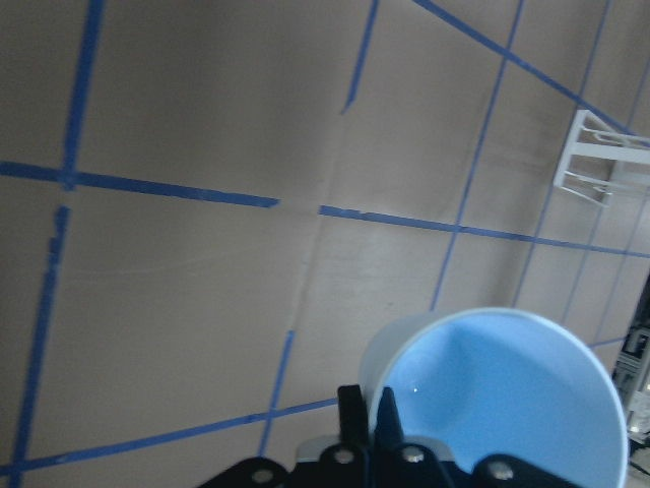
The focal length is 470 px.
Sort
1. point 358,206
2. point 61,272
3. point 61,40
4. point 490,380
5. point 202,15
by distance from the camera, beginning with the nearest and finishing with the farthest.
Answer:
point 490,380, point 61,40, point 61,272, point 202,15, point 358,206

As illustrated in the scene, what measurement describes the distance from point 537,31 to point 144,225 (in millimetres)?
596

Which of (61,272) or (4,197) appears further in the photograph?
(61,272)

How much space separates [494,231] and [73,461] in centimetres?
64.6

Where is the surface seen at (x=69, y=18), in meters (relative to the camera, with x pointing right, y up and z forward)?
(-0.178, 0.157, 0.324)

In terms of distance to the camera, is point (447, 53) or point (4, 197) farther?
point (447, 53)

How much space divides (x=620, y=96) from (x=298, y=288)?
72.8 cm

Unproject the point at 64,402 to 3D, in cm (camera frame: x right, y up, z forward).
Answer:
(-22.7, -13.5, 40.6)

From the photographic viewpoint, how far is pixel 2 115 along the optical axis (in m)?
0.32

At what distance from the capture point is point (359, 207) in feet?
1.89

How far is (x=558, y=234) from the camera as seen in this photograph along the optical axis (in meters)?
0.86

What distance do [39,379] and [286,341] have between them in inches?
10.22

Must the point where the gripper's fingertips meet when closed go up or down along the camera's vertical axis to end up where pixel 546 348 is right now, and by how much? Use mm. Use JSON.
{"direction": "up", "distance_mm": 19}

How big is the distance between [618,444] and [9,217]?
0.38m

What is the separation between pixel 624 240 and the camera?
1.05 m

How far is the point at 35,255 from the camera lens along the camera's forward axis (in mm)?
359

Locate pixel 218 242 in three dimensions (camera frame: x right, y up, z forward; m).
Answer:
(-0.106, 0.003, 0.460)

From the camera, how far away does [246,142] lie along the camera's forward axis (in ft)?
1.47

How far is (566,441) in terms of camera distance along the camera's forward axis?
6.91 inches

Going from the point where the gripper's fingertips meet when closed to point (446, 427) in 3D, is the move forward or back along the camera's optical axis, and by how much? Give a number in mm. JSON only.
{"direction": "forward", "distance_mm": 57}

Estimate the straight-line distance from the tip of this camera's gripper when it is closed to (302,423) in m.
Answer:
0.49

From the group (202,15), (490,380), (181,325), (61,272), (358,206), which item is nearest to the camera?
(490,380)

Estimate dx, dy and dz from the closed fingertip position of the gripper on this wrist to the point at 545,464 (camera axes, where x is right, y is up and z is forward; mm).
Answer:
(70, -25, 18)

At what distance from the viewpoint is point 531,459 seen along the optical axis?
18.3cm

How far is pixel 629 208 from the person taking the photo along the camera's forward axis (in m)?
1.01

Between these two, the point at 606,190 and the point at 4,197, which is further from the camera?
the point at 606,190

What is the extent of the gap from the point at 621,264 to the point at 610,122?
39.4 centimetres
